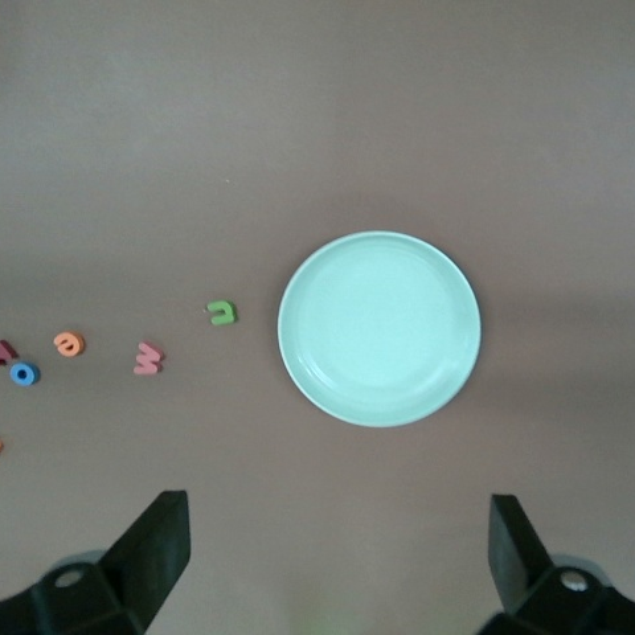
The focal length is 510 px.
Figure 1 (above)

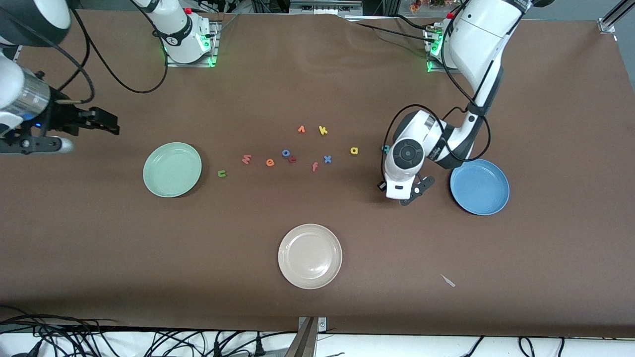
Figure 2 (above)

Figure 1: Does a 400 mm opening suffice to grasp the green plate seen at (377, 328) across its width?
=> yep
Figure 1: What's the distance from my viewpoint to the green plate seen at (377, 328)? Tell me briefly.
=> Roughly 521 mm from the viewpoint.
